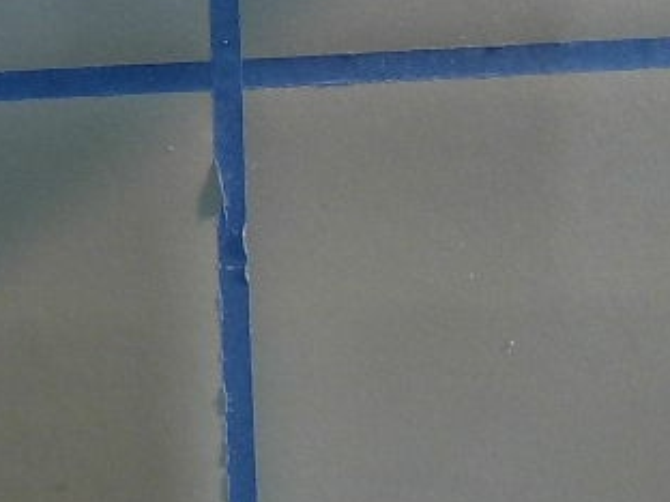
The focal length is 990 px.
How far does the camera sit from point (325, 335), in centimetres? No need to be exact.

34cm.

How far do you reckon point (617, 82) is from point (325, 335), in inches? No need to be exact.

5in.

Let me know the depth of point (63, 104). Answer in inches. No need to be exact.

13in.

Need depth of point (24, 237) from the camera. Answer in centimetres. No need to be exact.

33cm.

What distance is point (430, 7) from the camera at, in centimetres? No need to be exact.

33cm.

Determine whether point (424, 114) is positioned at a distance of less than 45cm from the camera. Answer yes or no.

Yes.

